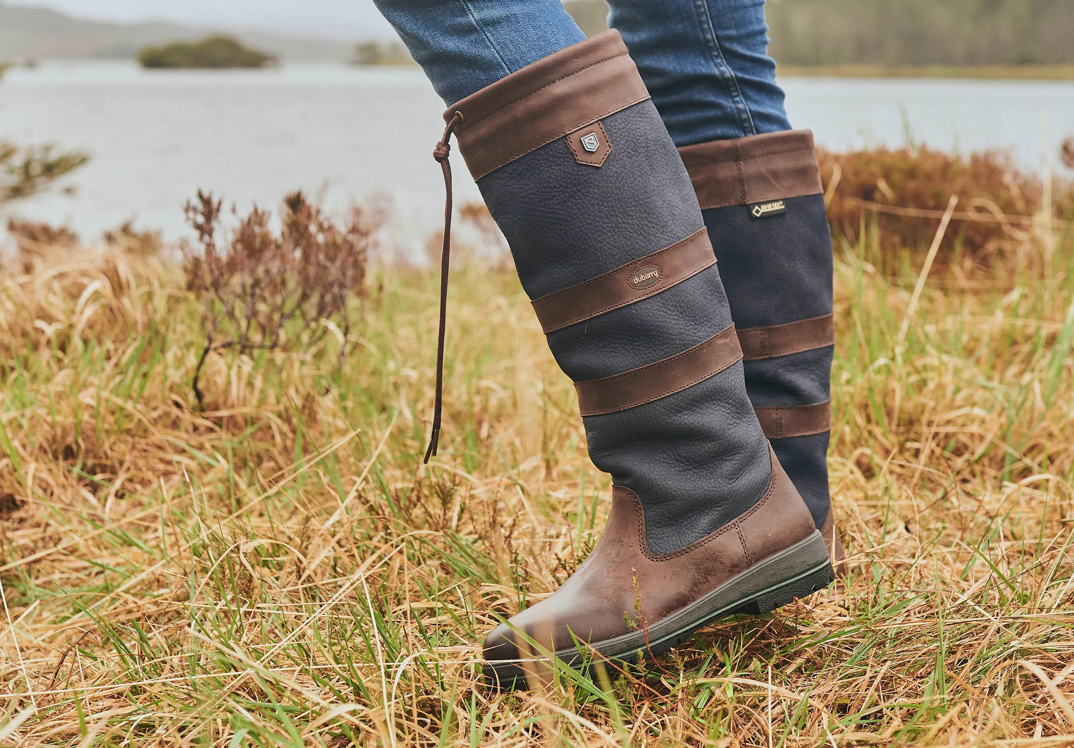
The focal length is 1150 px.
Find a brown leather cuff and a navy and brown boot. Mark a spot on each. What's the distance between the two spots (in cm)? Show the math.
Brown leather cuff: pixel (547, 102), depth ≈ 82.4 cm
Navy and brown boot: pixel (631, 364), depth ≈ 85.1 cm
Difference in the image plane ≈ 19.8 cm
Depth difference = 85.1 - 82.4 = 2.7 cm
Distance = √(difference in the image plane² + depth difference²) = √(19.8² + 2.7²) = 20.0 cm
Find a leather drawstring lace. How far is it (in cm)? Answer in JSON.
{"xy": [445, 266], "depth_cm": 88.4}
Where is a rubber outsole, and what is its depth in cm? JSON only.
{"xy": [713, 605], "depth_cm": 87.0}
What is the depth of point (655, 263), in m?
0.843
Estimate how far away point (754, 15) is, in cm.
96.4
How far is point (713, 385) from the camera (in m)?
0.867
